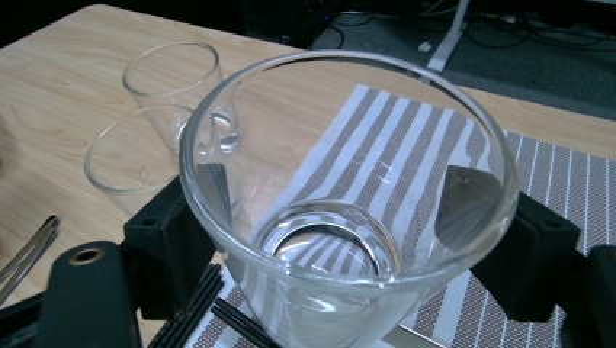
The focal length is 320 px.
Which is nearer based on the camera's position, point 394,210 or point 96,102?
point 394,210

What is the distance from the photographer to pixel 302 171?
0.115m

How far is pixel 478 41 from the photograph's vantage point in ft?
5.037

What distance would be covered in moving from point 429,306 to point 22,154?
39.3cm

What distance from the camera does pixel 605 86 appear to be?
1.260 meters

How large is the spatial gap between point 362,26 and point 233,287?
5.700 ft

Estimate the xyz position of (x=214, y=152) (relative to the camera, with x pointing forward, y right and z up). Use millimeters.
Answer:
(79, -23, 5)

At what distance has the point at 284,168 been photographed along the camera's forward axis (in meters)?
0.111

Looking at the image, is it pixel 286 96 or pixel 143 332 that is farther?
pixel 143 332

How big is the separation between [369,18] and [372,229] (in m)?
1.867

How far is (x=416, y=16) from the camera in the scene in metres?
1.428

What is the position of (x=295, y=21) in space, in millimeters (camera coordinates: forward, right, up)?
(1452, -53, 707)

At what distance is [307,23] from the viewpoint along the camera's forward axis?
1.526 m

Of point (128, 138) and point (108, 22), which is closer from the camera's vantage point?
point (128, 138)

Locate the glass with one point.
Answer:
(349, 131)

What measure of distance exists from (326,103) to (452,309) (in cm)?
16.9

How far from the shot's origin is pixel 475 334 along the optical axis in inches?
7.34

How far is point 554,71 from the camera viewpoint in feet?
4.421
